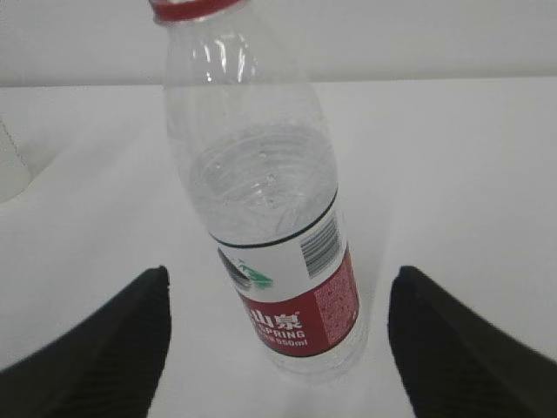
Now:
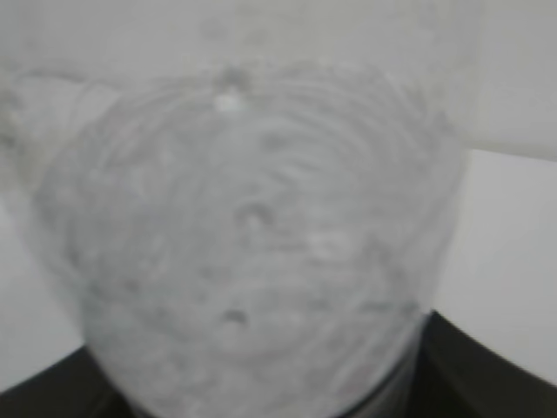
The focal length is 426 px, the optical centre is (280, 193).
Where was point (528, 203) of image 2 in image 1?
[480, 115]
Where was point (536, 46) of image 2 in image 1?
out of view
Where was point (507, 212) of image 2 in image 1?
[463, 126]
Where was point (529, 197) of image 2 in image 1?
[481, 110]
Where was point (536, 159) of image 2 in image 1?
[485, 76]
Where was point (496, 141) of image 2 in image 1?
[449, 66]
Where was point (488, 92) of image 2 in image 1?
[434, 23]
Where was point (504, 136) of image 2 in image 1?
[455, 60]
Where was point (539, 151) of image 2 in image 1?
[487, 68]
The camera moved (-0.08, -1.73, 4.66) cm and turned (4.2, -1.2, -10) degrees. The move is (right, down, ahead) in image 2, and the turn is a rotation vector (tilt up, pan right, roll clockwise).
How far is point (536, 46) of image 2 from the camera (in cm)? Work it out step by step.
Same point in image 1: out of view, so can't triangulate
Estimated depth ≈ 34.9 cm
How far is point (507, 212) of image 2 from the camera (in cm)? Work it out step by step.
Same point in image 1: (463, 126)
Lens distortion: small
Without the rotation = (463, 126) rotated by (-4.2, 1.2, 10) degrees = (479, 191)
Shift in x = 479 − 507 = -28 px
Pixels from centre = 479 − 280 = 199 px
Depth = (focal length × move right − pixels from centre × move ahead) ÷ shift = (426 × (-0.08) − 199 × 4.66) ÷ (-28) = (-34.08 − 927.34) ÷ (-28) = -961.42 ÷ (-28) = 34.3 cm
